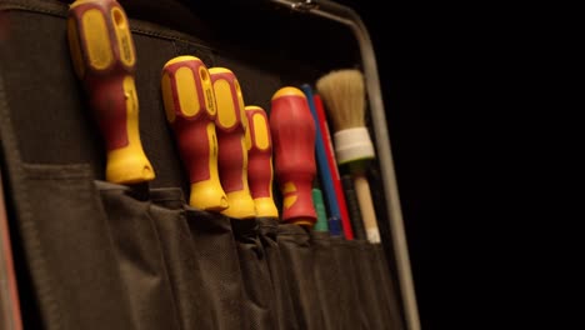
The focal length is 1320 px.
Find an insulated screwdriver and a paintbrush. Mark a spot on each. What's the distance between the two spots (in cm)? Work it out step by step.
Insulated screwdriver: at (194, 128), depth ≈ 89.9 cm
Paintbrush: at (351, 135), depth ≈ 108.3 cm
Difference in the image plane ≈ 11.6 cm
Depth difference = 108.3 - 89.9 = 18.4 cm
Distance = √(difference in the image plane² + depth difference²) = √(11.6² + 18.4²) = 21.8 cm
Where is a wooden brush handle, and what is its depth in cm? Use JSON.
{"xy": [366, 208], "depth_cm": 108.6}
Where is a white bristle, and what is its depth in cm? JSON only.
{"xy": [344, 98], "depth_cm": 108.8}
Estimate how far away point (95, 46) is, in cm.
84.7
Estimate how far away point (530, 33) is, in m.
1.328
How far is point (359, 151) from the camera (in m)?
1.078
